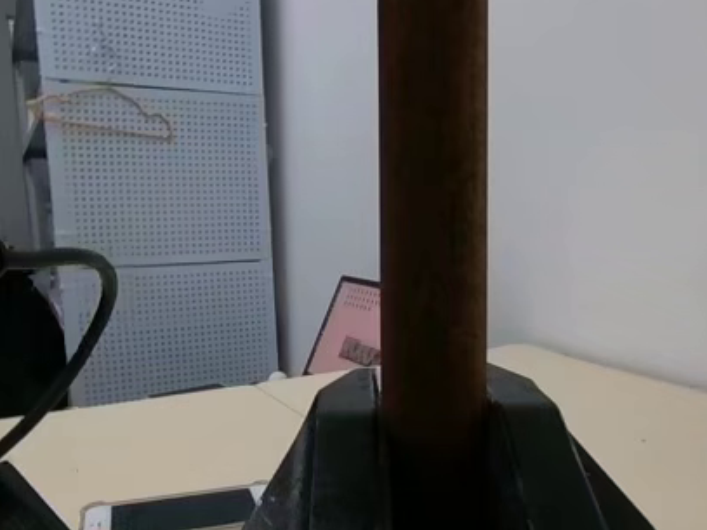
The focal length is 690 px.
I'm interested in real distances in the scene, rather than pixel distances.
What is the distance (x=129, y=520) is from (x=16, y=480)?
279 millimetres

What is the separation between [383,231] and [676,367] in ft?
2.647

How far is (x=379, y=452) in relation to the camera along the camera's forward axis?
0.069 metres

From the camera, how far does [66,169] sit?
1.229m

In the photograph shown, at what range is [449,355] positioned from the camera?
0.232 feet

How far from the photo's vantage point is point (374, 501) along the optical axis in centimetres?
6.2

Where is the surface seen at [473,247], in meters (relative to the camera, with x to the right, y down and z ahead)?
(0.012, -0.002, 0.070)

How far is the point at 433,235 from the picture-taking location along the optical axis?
2.73 inches

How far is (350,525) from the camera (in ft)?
0.197

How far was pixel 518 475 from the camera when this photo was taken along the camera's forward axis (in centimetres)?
6.4

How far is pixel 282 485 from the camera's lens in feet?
0.220

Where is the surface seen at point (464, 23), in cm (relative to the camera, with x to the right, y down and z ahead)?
(1.1, -2.3, 6.8)

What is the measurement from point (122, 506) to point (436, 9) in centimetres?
48.0

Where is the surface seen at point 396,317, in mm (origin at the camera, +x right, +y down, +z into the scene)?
(4, 5, 71)

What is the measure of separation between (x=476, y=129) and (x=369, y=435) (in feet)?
0.108

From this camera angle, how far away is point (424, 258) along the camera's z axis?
0.070 metres
